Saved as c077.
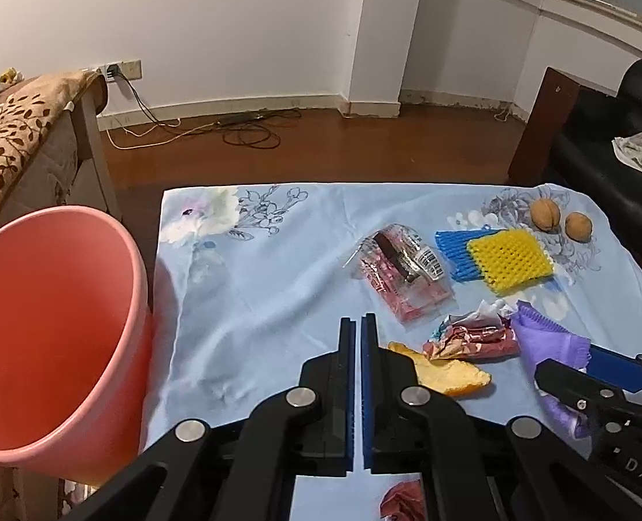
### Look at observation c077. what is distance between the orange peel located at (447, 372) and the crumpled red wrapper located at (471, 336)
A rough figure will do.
3 centimeters

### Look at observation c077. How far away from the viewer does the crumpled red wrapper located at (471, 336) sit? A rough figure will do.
23 centimeters

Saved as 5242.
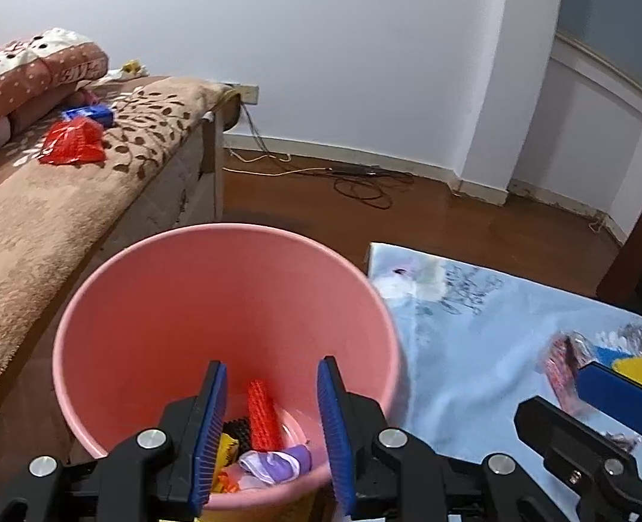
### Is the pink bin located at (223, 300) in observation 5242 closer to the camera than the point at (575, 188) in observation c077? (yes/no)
yes

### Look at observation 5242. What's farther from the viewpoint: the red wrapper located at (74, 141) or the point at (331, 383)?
the red wrapper located at (74, 141)

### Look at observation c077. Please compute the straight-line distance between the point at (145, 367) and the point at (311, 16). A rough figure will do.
164 centimeters

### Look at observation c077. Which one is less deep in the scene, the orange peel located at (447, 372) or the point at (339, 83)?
the orange peel located at (447, 372)

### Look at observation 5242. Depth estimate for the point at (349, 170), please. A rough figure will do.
167 centimeters

